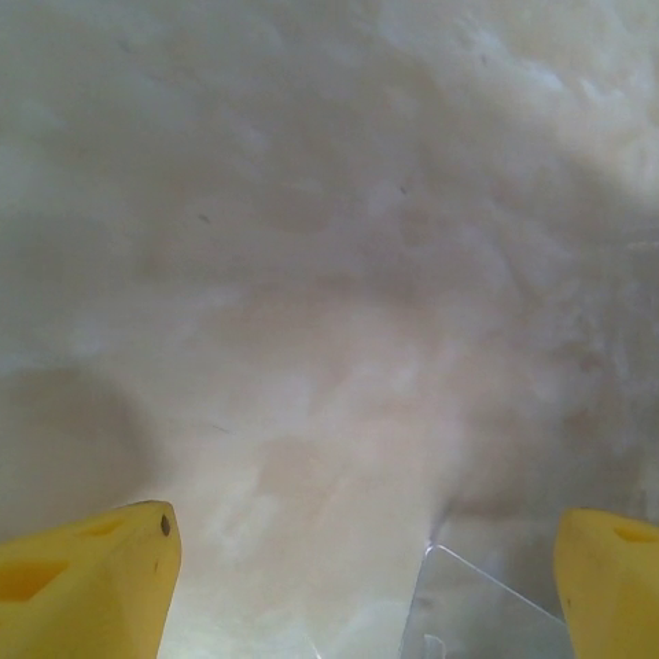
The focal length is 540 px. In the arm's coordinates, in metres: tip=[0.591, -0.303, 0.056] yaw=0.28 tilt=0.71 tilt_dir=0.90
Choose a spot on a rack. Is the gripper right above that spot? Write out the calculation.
Rack: at (482, 613)
Where the gripper would land: (291, 484)
Offset right in the picture ≈ 0.060 m
Offset up in the picture ≈ -0.049 m
Picture right, in the arm's axes = (cos(yaw), sin(yaw)) = (cos(0.28), sin(0.28)) = (0.961, 0.276)
Picture up, in the arm's axes = (-sin(yaw), cos(yaw)) = (-0.276, 0.961)
Move = offset right * picture right + offset up * picture up = 0.060 * (0.961, 0.276) + (-0.049) * (-0.276, 0.961) = (0.071, -0.031) m
Goal = tip + move = (0.591, -0.303) + (0.071, -0.031) = (0.662, -0.334) m
Length of the move = sqrt(0.071^2 + (-0.031)^2) = 0.077 m
Lined up (within 0.02 m)? 0.077 >= 0.02, so no
